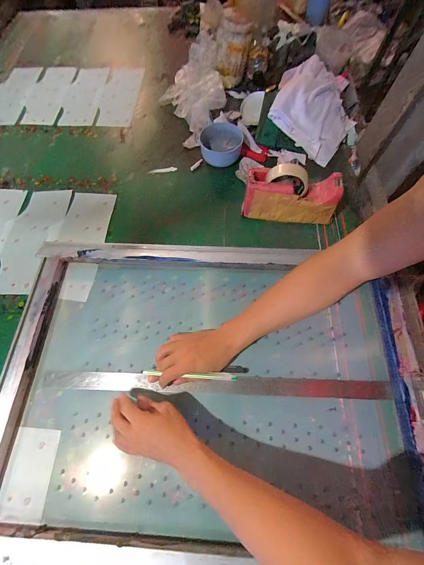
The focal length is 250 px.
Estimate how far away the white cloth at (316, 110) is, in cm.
69.1
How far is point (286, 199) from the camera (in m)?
0.521
